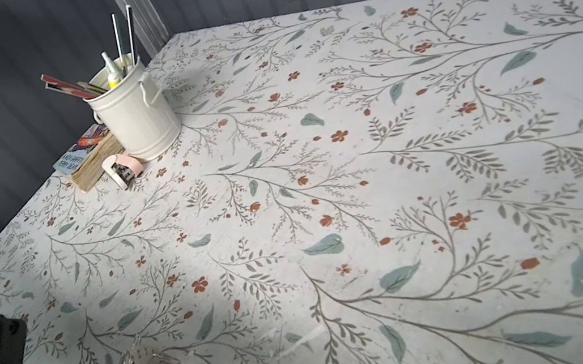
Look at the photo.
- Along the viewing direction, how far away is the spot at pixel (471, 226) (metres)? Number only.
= 0.313
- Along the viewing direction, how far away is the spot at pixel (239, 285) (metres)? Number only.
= 0.340
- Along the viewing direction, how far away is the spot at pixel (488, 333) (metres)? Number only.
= 0.265
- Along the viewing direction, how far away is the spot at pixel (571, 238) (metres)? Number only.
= 0.289
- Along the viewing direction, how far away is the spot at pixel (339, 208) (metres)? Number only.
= 0.361
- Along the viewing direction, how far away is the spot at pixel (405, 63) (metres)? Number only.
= 0.455
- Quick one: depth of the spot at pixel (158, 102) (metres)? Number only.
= 0.500
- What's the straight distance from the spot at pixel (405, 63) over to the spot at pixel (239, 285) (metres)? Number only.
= 0.285
